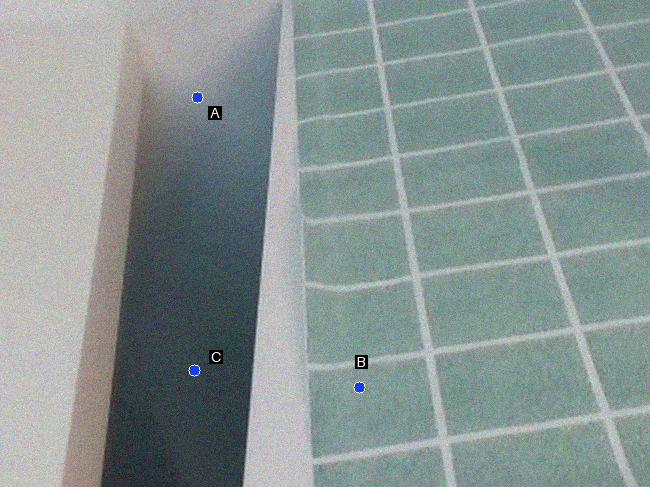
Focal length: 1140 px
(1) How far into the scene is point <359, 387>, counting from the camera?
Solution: 15.8 inches.
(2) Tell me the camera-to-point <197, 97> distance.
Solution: 26.2 inches.
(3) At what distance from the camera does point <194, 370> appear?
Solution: 30.5 inches.
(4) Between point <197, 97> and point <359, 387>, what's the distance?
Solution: 12.0 inches.
